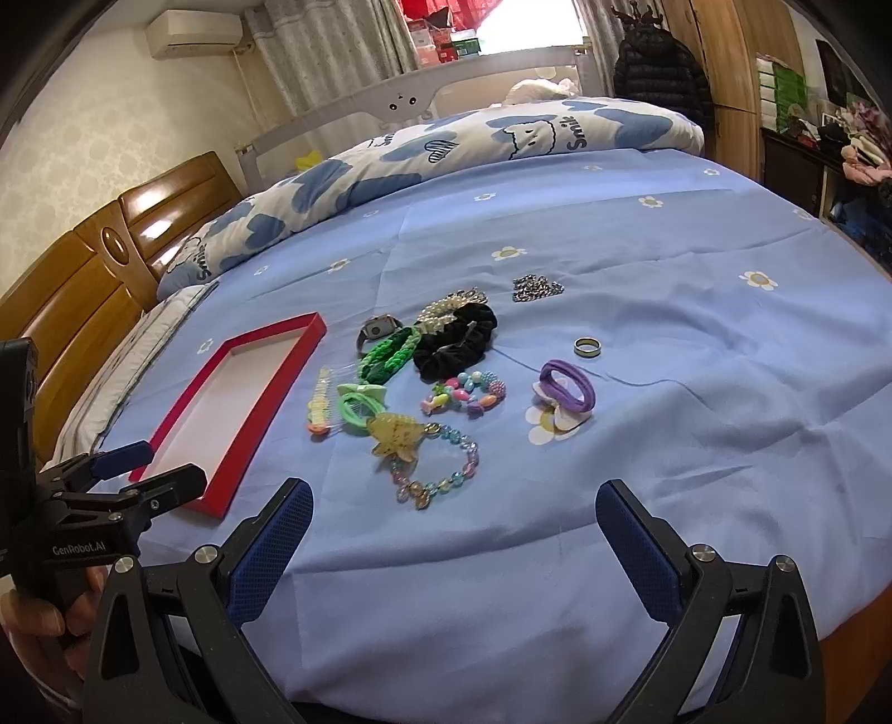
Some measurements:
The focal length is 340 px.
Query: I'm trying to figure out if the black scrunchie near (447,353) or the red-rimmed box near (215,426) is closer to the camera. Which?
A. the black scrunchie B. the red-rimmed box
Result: A
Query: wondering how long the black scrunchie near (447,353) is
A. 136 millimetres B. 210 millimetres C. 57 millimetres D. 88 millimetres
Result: D
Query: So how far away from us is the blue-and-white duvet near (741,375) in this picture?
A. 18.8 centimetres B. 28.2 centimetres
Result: A
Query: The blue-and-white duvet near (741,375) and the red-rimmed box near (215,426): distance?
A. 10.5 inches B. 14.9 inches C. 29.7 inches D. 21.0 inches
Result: D
